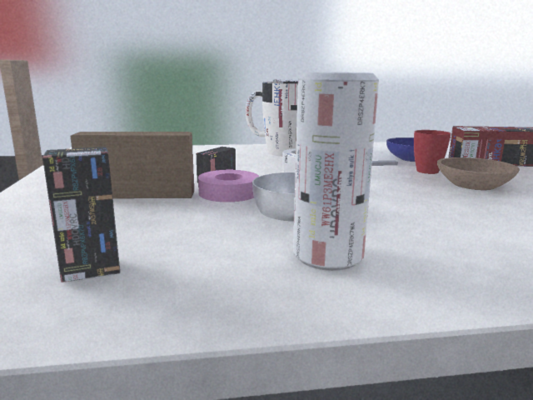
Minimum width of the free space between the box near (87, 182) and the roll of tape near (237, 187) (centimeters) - 16cm
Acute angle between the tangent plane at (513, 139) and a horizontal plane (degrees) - 90 deg
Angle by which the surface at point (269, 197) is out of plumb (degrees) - 4 deg
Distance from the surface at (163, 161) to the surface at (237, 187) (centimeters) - 8cm
